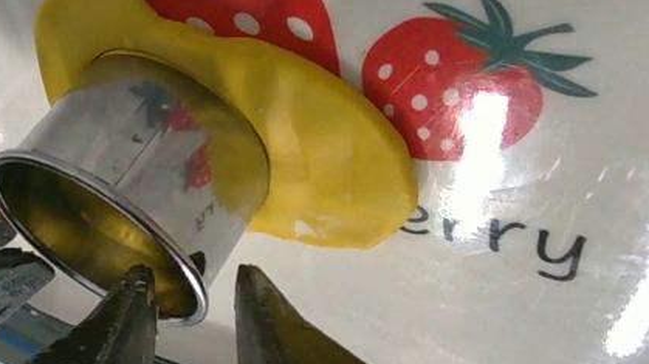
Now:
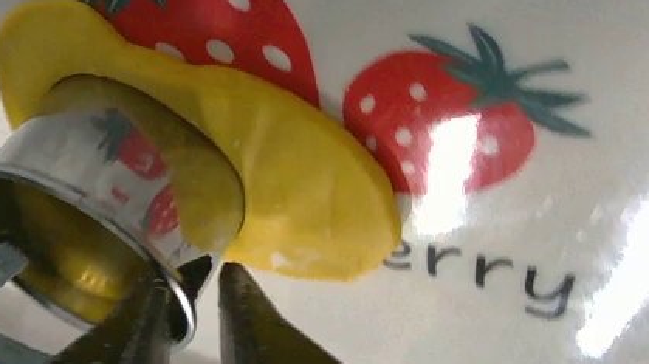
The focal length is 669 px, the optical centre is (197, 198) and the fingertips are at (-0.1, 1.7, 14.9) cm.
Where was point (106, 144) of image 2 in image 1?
[135, 119]
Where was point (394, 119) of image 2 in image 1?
[410, 85]
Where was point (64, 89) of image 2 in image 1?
[101, 64]
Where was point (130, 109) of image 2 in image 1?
[161, 82]
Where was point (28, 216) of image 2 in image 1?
[56, 196]
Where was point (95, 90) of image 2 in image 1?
[129, 66]
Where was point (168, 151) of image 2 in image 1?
[194, 121]
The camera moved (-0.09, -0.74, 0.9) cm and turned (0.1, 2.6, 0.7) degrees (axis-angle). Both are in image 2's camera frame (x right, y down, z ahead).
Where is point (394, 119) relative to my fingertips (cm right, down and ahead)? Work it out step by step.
Match in image 1: (410, 85)
Lens distortion: small
Without the rotation = (410, 85) rotated by (-0.1, -2.6, -0.7) degrees = (376, 85)
Shift in y = 85 - 119 = -34 px
Pixels from centre = 85 - 198 = -113 px
Depth = (focal length · move down - pixels from centre · move ahead) / shift = (669 · (-0.74) - (-113) · 0.9) / (-34) = (-495.06 - (-101.7)) / (-34) = -393.36 / (-34) = 11.6 cm
Right of the camera = (x - centre x) · depth / focal length = (394 - 197) · 11.6 / 669 = 3.4 cm
Down from the camera = (y - centre y) · depth / focal length = (119 - 198) · 11.6 / 669 = -1.4 cm
Offset = (right, down, depth) - fingertips = (3.4, -1.4, 11.6) - (-0.1, 1.7, 14.9) = (3.5, -3.1, -3.3) cm
Between the fingers? no
